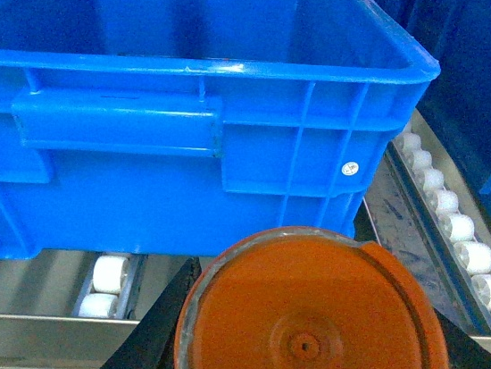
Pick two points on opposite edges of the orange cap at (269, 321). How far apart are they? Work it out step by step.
Physical span ≈ 4.7 cm
Edges: (178, 321), (437, 321)
Apparent span = 437 - 178 = 259 px
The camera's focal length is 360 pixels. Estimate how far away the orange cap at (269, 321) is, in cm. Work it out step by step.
Depth = focal length × physical span / apparent span = 360 × 4.7 / 259 = 6.5 cm
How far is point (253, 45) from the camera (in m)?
0.55
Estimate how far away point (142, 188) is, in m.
0.22
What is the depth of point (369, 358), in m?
0.06
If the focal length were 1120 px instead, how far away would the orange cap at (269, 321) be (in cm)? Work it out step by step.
Depth = focal length × physical span / apparent span = 1120 × 4.7 / 259 = 20.3 cm
